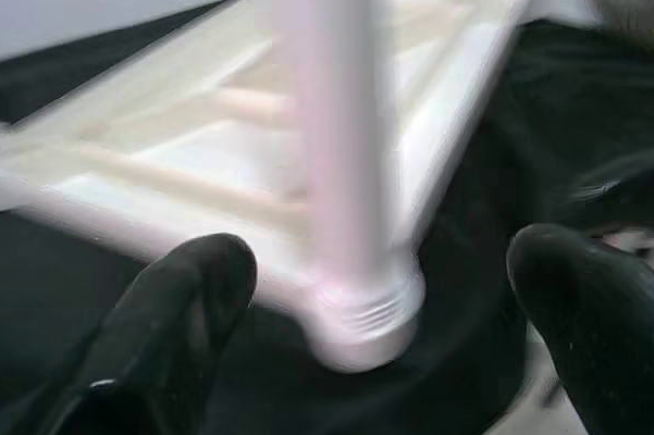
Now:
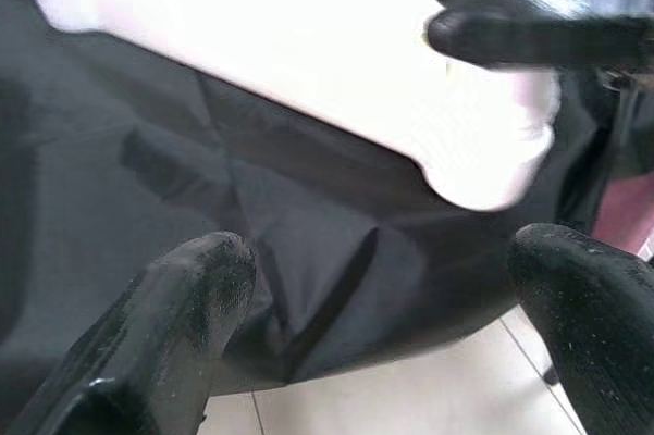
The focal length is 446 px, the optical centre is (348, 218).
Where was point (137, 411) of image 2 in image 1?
on the gripper
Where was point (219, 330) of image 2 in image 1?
on the gripper
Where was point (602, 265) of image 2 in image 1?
on the gripper
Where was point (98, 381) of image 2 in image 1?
on the gripper
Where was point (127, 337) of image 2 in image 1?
on the gripper
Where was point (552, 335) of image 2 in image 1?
on the gripper
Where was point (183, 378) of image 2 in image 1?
on the gripper
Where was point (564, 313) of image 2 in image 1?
on the gripper
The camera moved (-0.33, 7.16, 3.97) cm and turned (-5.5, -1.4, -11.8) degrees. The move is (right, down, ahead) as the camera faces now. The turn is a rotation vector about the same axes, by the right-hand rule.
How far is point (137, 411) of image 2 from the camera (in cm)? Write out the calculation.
Match in image 1: it moves with the camera, so can't triangulate
Depth ≈ 5.8 cm
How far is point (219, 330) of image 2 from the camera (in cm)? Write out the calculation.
Match in image 1: it moves with the camera, so can't triangulate
Depth ≈ 8.2 cm
